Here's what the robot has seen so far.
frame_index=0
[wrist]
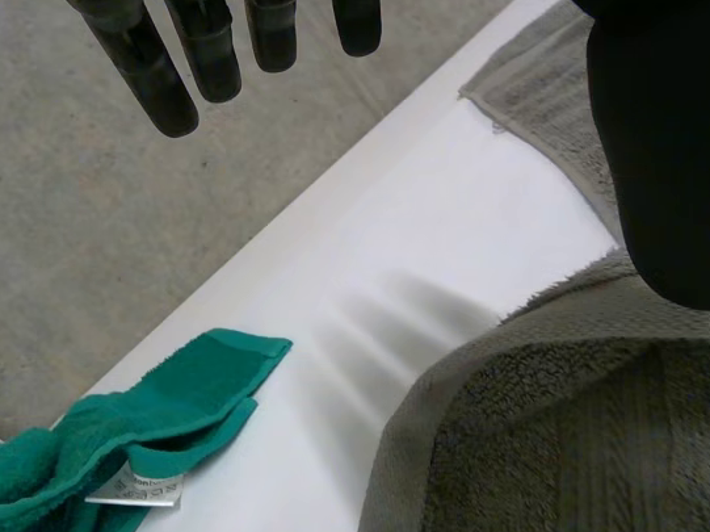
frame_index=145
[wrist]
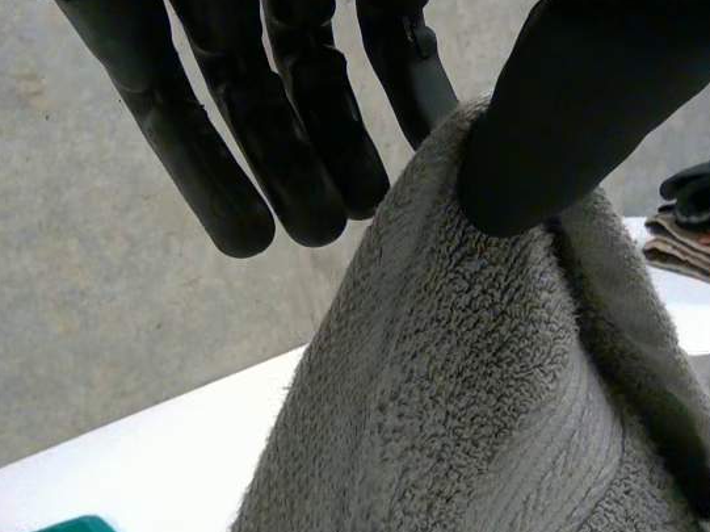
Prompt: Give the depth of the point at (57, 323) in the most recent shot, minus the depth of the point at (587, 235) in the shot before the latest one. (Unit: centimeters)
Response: 38.4 centimeters

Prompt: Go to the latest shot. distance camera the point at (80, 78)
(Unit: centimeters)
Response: 58.5 centimeters

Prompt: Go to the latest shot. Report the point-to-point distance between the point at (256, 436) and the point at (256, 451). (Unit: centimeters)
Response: 2.8 centimeters

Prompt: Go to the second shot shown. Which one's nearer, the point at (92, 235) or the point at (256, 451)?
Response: The point at (256, 451)

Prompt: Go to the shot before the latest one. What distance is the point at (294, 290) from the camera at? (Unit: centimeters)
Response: 41.9 centimeters

